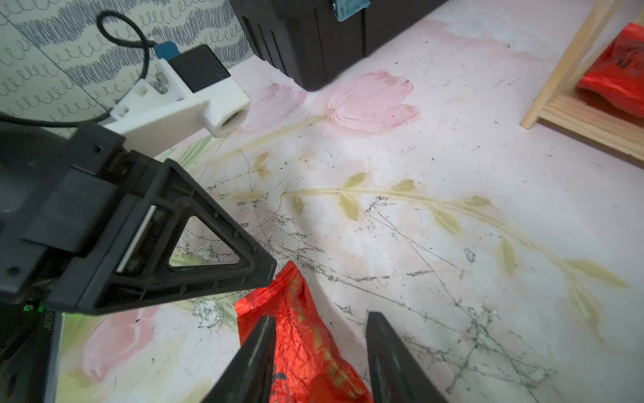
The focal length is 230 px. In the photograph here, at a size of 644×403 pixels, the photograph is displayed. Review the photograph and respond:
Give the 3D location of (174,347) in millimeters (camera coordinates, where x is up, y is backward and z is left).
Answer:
(-108, -173, 111)

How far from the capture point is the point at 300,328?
0.13 metres

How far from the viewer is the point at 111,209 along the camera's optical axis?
95 mm

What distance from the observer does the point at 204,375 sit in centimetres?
15.9

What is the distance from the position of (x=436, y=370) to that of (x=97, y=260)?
0.592 feet

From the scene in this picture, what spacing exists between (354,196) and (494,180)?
11.7cm

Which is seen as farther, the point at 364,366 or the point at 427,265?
the point at 427,265

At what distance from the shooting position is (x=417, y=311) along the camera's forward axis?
0.15 meters

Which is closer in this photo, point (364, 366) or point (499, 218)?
point (364, 366)

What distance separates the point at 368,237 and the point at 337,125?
135 mm

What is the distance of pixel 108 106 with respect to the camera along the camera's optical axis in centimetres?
38.4

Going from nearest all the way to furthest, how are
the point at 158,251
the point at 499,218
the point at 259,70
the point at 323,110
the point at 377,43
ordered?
the point at 158,251, the point at 499,218, the point at 323,110, the point at 377,43, the point at 259,70

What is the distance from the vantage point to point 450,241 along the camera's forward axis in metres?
0.17

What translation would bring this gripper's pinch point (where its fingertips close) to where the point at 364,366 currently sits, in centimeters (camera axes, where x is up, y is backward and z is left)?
(-5.0, -4.8, -2.8)

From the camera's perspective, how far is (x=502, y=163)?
19.6cm

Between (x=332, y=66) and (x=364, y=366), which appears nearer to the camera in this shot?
(x=364, y=366)

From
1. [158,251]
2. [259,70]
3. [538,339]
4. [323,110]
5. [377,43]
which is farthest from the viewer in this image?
[259,70]

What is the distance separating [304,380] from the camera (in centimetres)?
12.1

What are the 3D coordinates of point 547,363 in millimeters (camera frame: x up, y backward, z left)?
(-88, -127, -129)

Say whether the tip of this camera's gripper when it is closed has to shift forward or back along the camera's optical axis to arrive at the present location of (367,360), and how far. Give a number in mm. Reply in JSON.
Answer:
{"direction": "forward", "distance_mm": 49}

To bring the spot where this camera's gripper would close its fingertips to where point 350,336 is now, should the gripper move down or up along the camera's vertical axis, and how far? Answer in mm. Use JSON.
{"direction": "down", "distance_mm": 38}

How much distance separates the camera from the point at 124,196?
9.8 cm

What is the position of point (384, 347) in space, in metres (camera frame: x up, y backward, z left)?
(-0.047, -0.075, -0.022)

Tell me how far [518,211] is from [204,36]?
49.5 centimetres

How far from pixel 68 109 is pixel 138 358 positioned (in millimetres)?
405

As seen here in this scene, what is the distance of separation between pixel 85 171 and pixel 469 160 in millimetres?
257

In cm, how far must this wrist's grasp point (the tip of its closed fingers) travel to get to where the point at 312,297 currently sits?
7.9
